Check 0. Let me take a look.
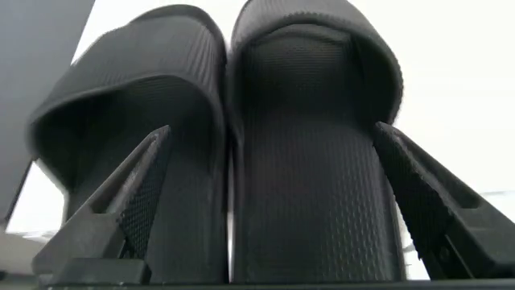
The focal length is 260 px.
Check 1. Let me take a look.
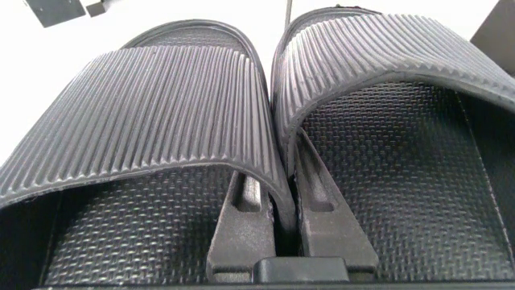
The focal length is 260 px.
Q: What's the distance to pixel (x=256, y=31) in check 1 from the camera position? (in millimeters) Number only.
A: 794
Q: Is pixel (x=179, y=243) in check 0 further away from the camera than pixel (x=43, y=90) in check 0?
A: No
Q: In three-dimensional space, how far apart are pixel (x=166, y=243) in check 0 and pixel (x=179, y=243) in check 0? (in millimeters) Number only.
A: 7
